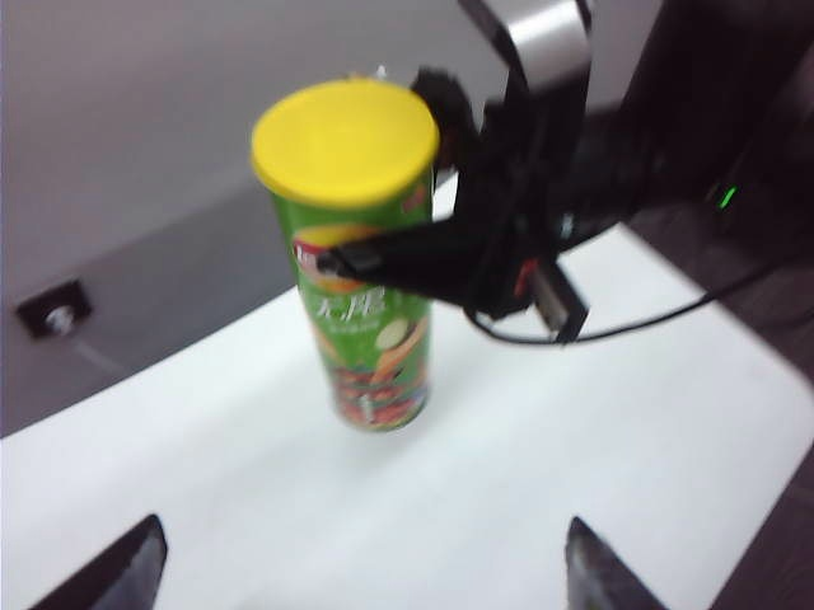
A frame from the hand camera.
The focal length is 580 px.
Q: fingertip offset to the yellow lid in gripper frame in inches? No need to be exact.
Approximately 1 in to the left, 1 in up and 6 in forward.
